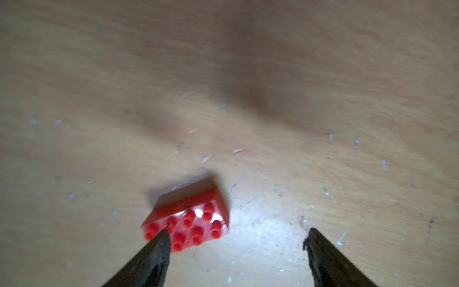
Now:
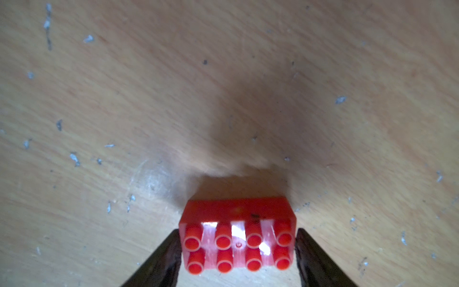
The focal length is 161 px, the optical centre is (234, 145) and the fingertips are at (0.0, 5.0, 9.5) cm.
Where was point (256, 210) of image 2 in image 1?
[190, 200]
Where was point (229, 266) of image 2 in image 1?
[179, 245]
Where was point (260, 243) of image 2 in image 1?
[192, 223]
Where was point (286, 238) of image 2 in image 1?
[207, 215]
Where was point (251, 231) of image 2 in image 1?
[185, 217]
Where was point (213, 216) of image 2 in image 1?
[163, 215]
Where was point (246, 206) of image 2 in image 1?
[185, 202]
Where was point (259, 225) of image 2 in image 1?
[192, 212]
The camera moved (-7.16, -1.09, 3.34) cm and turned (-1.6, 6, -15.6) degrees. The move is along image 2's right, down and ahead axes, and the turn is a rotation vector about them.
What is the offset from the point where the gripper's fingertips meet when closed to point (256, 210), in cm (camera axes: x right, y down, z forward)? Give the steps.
In image 1: (190, 200)
Lens distortion: small
Corrected for the turn = (190, 200) rotated by (1.6, -6, 15.6) degrees = (159, 181)
Disparity in x = 159 - 256 = -97 px
Pixels from centre = 159 - 234 = -75 px
Depth = (focal length · move right - pixels from centre · move ahead) / disparity = (161 · (-7.16) - (-75) · 3.34) / (-97) = (-1152.76 - (-250.5)) / (-97) = -902.26 / (-97) = 9.3 cm
Right of the camera ≈ 1.3 cm
Down from the camera ≈ 3.5 cm
From the fingertips = (right, down, depth) - fingertips = (1.3, 3.5, 9.3) - (0.0, 5.0, 9.5) = (1.3, -1.5, -0.2) cm
Between the fingers? maybe
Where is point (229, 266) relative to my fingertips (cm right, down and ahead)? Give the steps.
In image 1: (179, 245)
Lens distortion: small
Corrected for the turn = (179, 245) rotated by (1.6, -6, 15.6) degrees = (135, 223)
Disparity in x = 135 - 229 = -94 px
Pixels from centre = 135 - 234 = -99 px
Depth = (focal length · move right - pixels from centre · move ahead) / disparity = (161 · (-7.16) - (-99) · 3.34) / (-94) = (-1152.76 - (-330.66)) / (-94) = -822.1 / (-94) = 8.7 cm
Right of the camera ≈ -0.3 cm
Down from the camera ≈ 6.1 cm
From the fingertips = (right, down, depth) - fingertips = (-0.3, 6.1, 8.7) - (0.0, 5.0, 9.5) = (-0.3, 1.1, -0.8) cm
Between the fingers? yes
